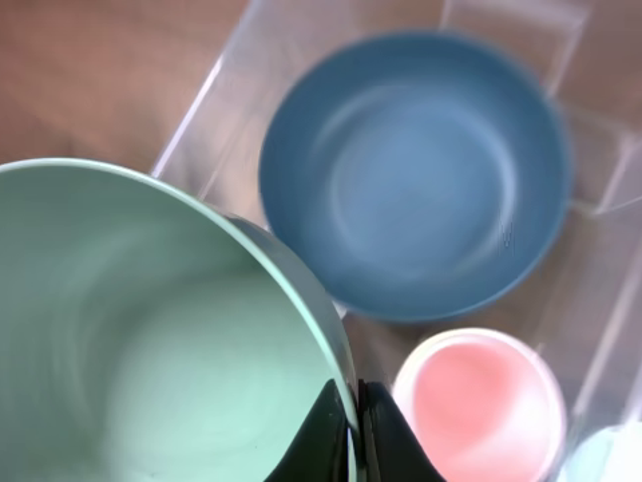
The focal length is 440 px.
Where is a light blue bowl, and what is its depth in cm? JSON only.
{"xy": [416, 176], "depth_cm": 32.5}
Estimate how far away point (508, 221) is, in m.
0.293
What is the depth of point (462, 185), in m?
0.317
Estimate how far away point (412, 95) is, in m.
0.326
